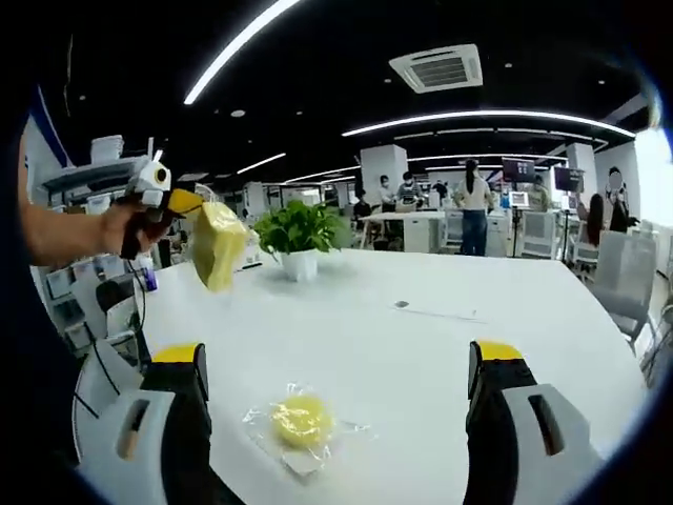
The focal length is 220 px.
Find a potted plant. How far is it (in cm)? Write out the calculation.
Location: (298, 230)
Opposite edges: (279, 255), (326, 208)
Span in the image = sqrt((326 - 279)^2 + (255 - 208)^2) = 66 px
Physical span ≈ 26.4 cm
Depth = focal length * physical span / span in the image = 220 * 26.4 / 66 = 88.0 cm
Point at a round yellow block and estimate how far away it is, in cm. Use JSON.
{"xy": [302, 421], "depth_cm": 22.0}
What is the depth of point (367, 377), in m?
0.35
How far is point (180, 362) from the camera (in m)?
0.07
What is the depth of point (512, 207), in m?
2.52
